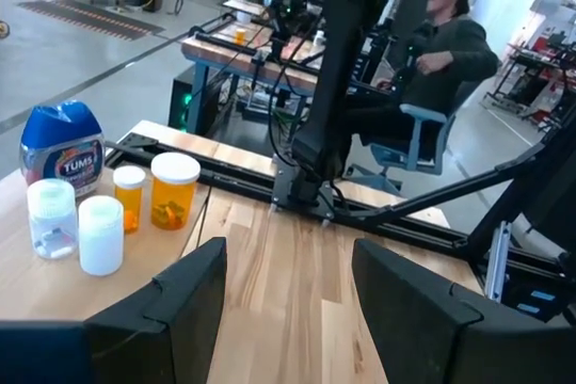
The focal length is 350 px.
If someone accidentally deleted half the image and the blue bottle at pixel x=62, y=139 vanished, which half went, left or right?
=> left
Drag the blue bottle at pixel x=62, y=139 horizontally toward the nearest side edge of the frame. Which of its sides is at the back, left or right?
=> right
